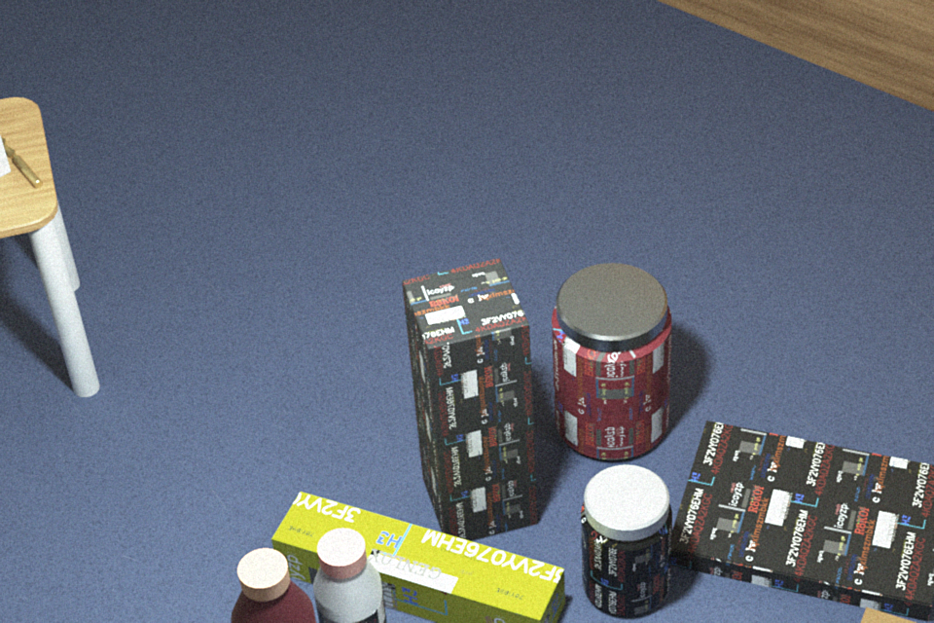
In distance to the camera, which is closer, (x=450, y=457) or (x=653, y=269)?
(x=450, y=457)

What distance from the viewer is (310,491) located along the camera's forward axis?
4.546 feet

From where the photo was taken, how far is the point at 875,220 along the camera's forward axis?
156.4 cm

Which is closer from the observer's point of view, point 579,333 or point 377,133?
point 579,333

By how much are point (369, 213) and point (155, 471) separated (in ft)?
1.047

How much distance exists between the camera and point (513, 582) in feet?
4.152

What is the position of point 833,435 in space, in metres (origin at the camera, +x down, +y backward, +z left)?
(0.092, -1.397, -0.271)

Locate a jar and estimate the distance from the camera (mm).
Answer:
[626,539], 1231 mm

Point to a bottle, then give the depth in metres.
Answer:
[347,581], 1.190 metres

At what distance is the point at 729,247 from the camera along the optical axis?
1.549 meters

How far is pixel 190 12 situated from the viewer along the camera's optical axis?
1.831 meters

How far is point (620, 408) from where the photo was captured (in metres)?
1.345

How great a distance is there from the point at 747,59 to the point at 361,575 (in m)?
0.741

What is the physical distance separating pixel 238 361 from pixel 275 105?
325 millimetres

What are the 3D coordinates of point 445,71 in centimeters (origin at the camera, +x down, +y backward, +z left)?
(-22.1, -174.1, 2.0)

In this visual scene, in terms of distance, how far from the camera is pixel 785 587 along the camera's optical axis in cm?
129.6

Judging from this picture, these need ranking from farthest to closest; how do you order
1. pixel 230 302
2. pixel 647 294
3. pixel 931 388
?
pixel 230 302 → pixel 931 388 → pixel 647 294

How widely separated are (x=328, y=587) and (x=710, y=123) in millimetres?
656

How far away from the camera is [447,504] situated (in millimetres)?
1309
